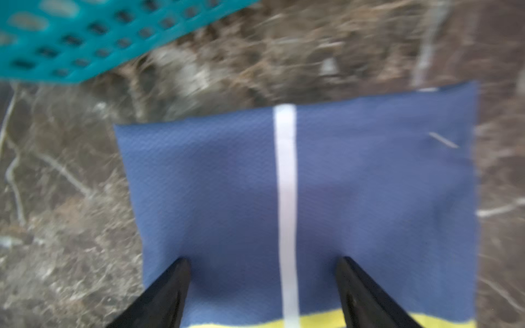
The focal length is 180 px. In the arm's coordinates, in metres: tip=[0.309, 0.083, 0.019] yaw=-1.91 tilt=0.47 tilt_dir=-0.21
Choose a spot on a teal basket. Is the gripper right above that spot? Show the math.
Teal basket: pixel (64, 40)
Spot straight below the gripper: (261, 267)
Error right in the picture ≈ -0.071 m
Error up in the picture ≈ 0.092 m
Picture right, in the arm's axes = (cos(yaw), sin(yaw)) = (cos(-1.91), sin(-1.91)) = (-0.333, -0.943)
Picture up, in the arm's axes = (-sin(yaw), cos(yaw)) = (0.943, -0.333)
Move = error right × picture right + error up × picture up = -0.071 × (-0.333, -0.943) + 0.092 × (0.943, -0.333) = (0.110, 0.036) m
New position = tip + move = (0.309, 0.083) + (0.110, 0.036) = (0.419, 0.119) m
Distance to move = √(0.110² + 0.036²) = 0.116 m
Lined up (within 0.02 m)? 0.116 ≥ 0.02, so no
